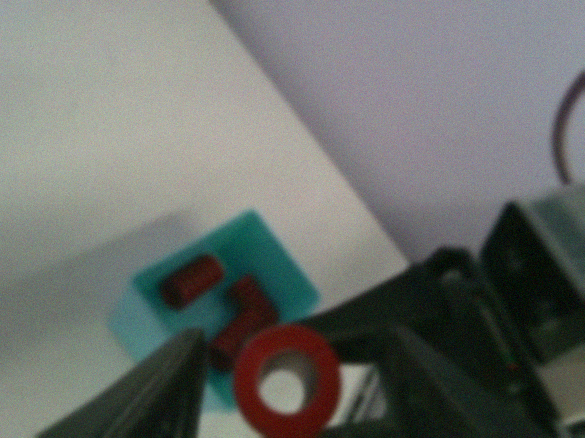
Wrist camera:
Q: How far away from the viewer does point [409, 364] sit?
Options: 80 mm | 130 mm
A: 80 mm
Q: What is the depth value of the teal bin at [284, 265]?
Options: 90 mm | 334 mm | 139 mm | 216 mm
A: 334 mm
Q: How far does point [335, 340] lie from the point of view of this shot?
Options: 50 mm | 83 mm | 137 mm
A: 137 mm
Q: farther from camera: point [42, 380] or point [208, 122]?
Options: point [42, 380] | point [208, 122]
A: point [208, 122]
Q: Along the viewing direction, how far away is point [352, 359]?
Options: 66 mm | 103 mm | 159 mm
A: 159 mm
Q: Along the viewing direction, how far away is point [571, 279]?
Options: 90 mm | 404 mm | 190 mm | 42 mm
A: 90 mm
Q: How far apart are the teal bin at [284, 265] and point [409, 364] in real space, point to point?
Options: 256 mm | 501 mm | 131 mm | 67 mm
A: 256 mm
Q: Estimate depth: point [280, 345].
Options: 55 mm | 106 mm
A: 106 mm
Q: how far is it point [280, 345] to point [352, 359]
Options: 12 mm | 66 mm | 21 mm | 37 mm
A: 66 mm
